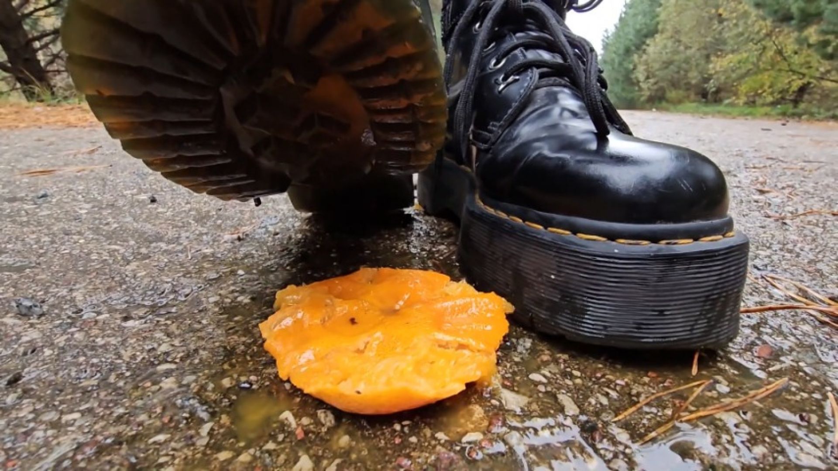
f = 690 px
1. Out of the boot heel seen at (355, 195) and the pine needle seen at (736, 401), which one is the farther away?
boot heel
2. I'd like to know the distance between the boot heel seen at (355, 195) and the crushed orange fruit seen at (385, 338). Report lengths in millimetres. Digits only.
148
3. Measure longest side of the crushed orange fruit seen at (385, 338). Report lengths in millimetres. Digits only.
88
